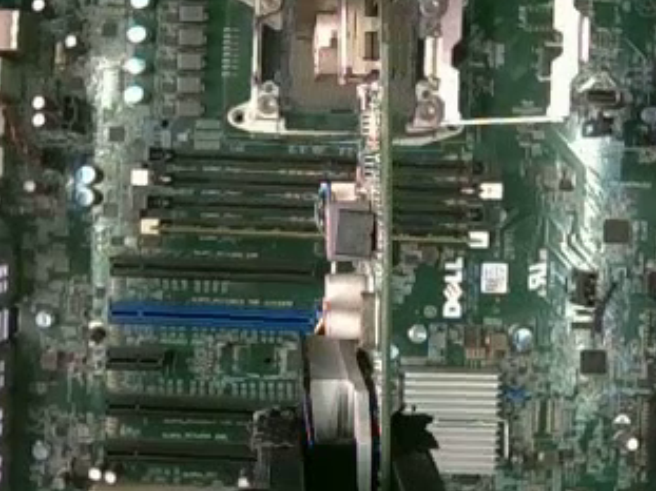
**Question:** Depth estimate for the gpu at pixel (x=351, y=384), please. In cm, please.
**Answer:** About 14.6 cm.

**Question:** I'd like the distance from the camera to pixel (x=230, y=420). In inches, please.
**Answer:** About 14.5 in.

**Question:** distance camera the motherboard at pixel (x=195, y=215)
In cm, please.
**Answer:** About 36.1 cm.

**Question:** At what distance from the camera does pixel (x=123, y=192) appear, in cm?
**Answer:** About 36.2 cm.

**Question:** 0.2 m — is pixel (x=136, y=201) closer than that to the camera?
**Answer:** Nope.

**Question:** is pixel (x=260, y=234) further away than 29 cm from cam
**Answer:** Yep.

